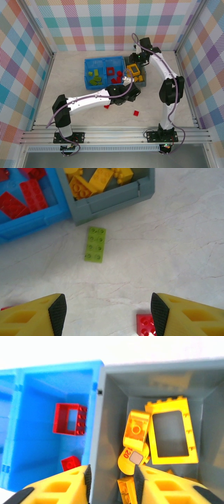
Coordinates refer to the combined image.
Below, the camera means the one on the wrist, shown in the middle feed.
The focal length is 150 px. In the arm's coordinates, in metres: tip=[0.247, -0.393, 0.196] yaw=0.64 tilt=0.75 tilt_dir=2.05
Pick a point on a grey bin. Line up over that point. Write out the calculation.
Grey bin: pixel (113, 198)
Spot straight below the gripper: (92, 293)
Error right in the picture ≈ 0.027 m
Error up in the picture ≈ 0.150 m
Picture right, in the arm's axes = (cos(yaw), sin(yaw)) = (cos(0.64), sin(0.64)) = (0.802, 0.597)
Picture up, in the arm's axes = (-sin(yaw), cos(yaw)) = (-0.597, 0.802)
Move = error right · picture right + error up · picture up = 0.027 · (0.802, 0.597) + 0.150 · (-0.597, 0.802) = (-0.068, 0.136) m
New position = tip + move = (0.247, -0.393) + (-0.068, 0.136) = (0.179, -0.257) m
Distance to move = √((-0.068)² + 0.136²) = 0.152 m
Lined up before moving (within 0.02 m)? 0.152 ≥ 0.02, so no
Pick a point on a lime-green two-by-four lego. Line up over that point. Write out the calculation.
Lime-green two-by-four lego: pixel (95, 244)
Spot straight below the gripper: (92, 293)
Error right in the picture ≈ 0.001 m
Error up in the picture ≈ 0.084 m
Picture right, in the arm's axes = (cos(yaw), sin(yaw)) = (cos(0.64), sin(0.64)) = (0.802, 0.597)
Picture up, in the arm's axes = (-sin(yaw), cos(yaw)) = (-0.597, 0.802)
Move = error right · picture right + error up · picture up = 0.001 · (0.802, 0.597) + 0.084 · (-0.597, 0.802) = (-0.049, 0.068) m
New position = tip + move = (0.247, -0.393) + (-0.049, 0.068) = (0.198, -0.325) m
Distance to move = √((-0.049)² + 0.068²) = 0.084 m
Lined up before moving (within 0.02 m)? 0.084 ≥ 0.02, so no
